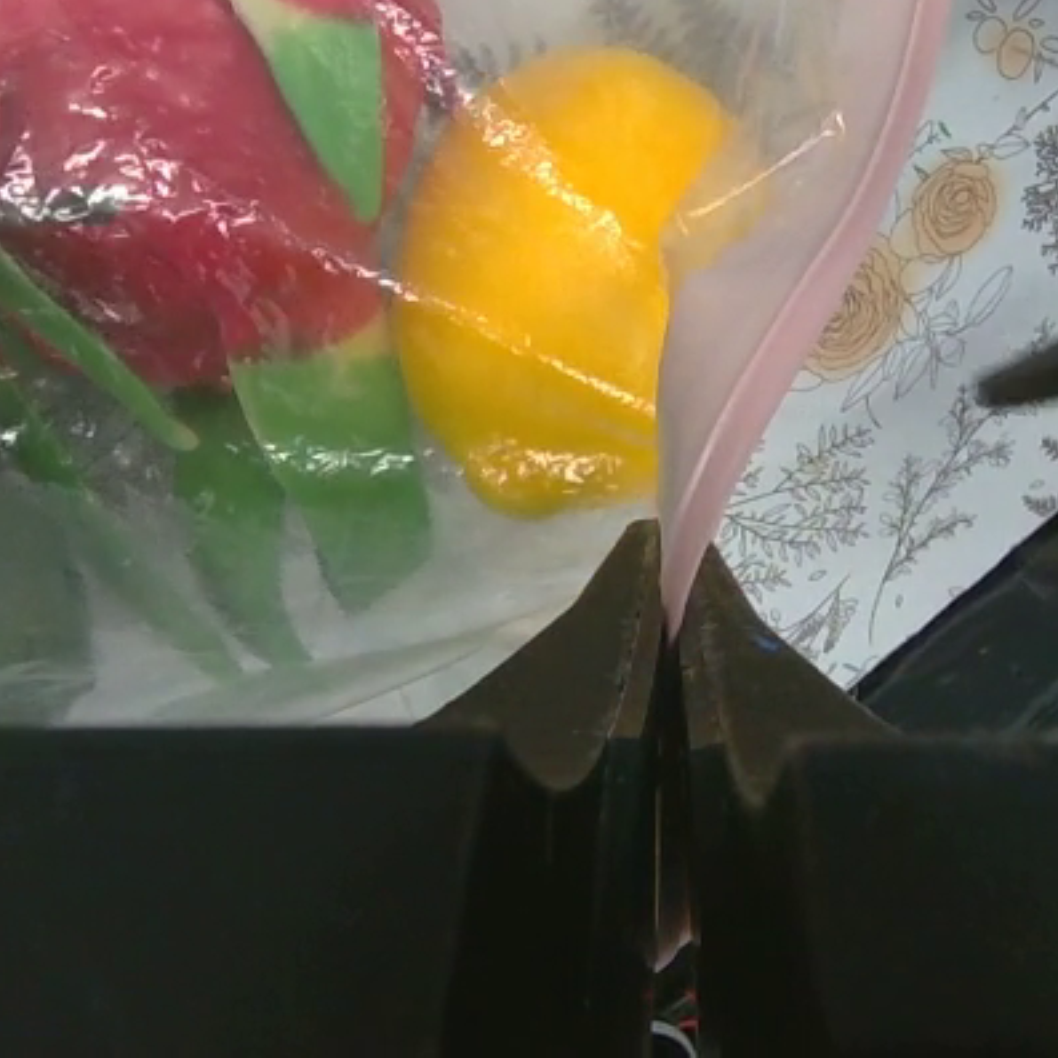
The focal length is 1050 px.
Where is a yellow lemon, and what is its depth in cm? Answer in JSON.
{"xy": [531, 273], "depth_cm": 21.8}
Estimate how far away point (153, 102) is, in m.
0.21
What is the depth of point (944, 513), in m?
0.32
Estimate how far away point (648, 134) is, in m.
0.22
